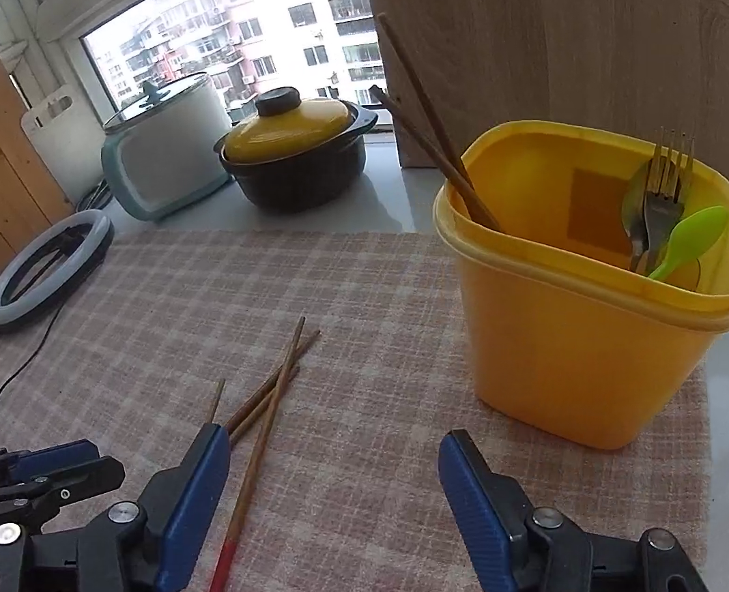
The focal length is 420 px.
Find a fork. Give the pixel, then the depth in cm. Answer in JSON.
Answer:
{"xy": [666, 187], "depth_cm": 17.4}

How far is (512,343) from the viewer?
0.184 meters

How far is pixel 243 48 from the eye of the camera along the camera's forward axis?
55.3 centimetres

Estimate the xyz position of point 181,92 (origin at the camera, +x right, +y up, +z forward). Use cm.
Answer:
(-22.3, 26.1, 44.8)

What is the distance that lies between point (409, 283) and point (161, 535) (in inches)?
11.44

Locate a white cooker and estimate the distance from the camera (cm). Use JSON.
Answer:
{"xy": [164, 154], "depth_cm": 47.1}

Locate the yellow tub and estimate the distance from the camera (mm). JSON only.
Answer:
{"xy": [590, 339], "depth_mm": 148}

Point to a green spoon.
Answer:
(691, 239)

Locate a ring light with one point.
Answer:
(51, 271)

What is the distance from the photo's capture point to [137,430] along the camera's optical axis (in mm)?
288

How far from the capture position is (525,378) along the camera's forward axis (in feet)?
0.648

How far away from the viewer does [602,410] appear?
0.180 m

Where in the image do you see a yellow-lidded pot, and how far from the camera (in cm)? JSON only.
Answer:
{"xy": [297, 145], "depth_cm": 39.8}

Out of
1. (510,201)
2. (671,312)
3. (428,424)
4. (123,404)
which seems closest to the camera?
(671,312)

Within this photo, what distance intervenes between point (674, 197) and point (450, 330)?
179 mm

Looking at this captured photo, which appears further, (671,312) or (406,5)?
(406,5)

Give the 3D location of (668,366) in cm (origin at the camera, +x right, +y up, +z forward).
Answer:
(12.3, -2.6, 13.5)

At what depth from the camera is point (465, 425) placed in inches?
9.63

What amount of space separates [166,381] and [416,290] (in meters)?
0.220

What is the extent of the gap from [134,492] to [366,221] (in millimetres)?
323

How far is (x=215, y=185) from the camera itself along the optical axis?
538 millimetres

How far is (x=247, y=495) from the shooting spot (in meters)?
0.234

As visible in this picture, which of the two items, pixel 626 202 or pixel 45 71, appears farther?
pixel 45 71
